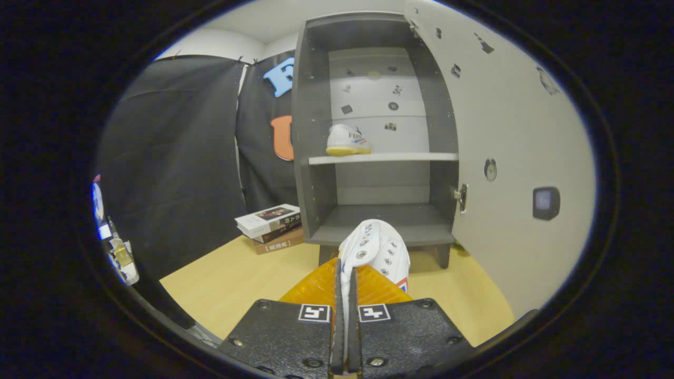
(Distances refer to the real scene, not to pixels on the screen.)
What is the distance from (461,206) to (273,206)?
0.922 meters

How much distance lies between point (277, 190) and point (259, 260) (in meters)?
0.518

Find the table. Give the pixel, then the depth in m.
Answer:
[236,278], 0.358 m

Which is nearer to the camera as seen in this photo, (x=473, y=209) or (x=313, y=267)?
(x=473, y=209)

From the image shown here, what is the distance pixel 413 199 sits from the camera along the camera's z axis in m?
0.588

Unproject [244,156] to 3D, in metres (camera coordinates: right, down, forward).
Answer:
(-0.611, -0.252, 0.911)

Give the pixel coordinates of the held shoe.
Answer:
(376, 247)

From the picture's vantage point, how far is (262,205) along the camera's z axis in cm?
95.4

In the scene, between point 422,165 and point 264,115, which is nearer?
point 422,165

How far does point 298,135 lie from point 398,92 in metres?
0.455

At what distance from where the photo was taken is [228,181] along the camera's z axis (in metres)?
0.849

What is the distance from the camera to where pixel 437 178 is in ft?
1.580

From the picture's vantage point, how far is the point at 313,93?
427mm

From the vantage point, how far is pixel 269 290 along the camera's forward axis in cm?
33.5

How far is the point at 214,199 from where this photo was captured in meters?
0.761

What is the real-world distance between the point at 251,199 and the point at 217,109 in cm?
71.8

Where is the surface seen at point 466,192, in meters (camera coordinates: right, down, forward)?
(0.254, 0.003, 0.276)

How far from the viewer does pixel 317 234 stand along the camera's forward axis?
0.416 meters

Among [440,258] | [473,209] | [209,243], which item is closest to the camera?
[473,209]
